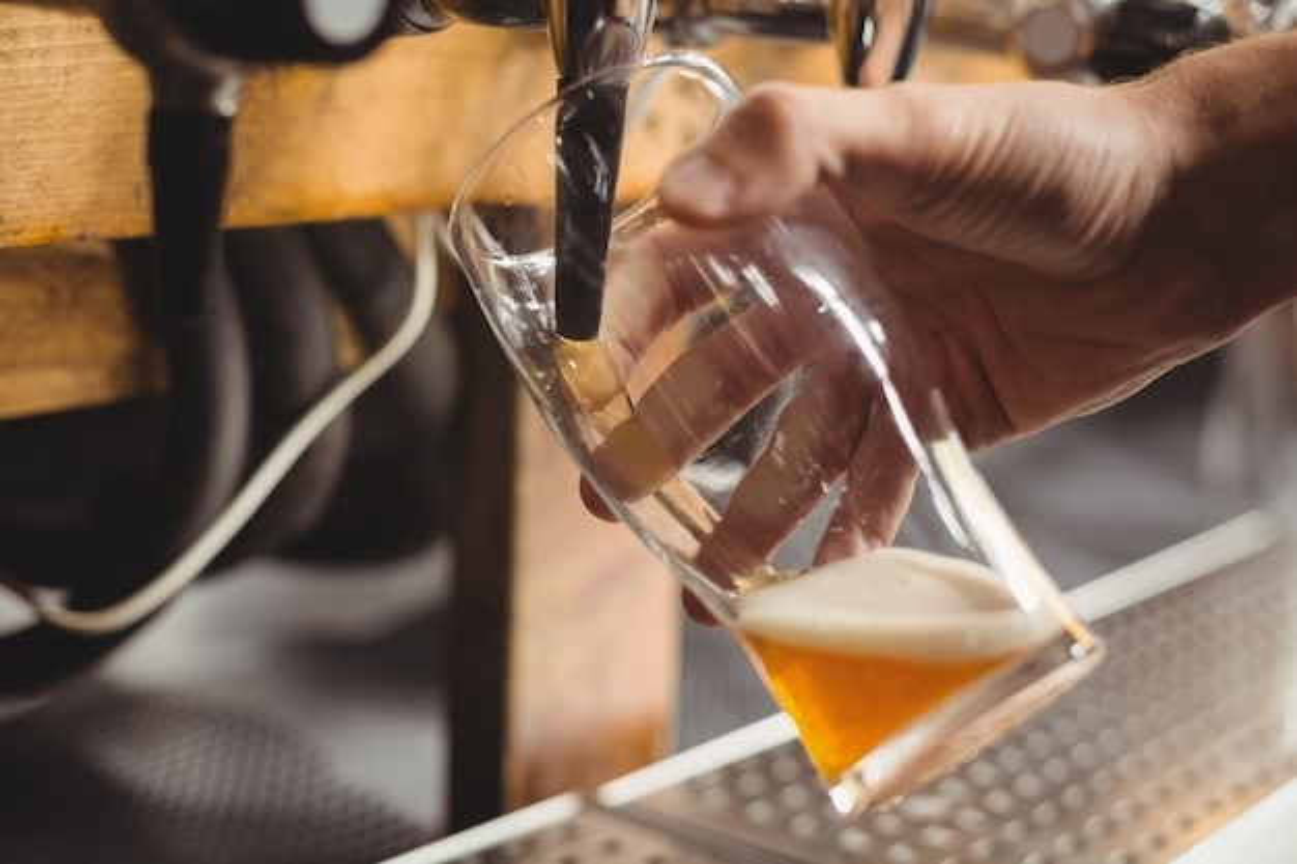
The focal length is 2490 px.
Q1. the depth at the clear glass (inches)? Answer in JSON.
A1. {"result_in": 19.4}

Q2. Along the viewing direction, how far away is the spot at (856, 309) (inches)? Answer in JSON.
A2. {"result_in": 19.7}

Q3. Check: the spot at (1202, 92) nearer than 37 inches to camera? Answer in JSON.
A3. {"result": true}

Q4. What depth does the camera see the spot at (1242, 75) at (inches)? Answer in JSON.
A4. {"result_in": 22.4}

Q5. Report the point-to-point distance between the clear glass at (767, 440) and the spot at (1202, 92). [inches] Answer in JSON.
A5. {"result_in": 5.7}

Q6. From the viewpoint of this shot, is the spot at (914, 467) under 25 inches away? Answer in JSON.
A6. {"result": true}

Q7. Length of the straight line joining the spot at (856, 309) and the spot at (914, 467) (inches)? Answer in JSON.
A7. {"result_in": 1.3}

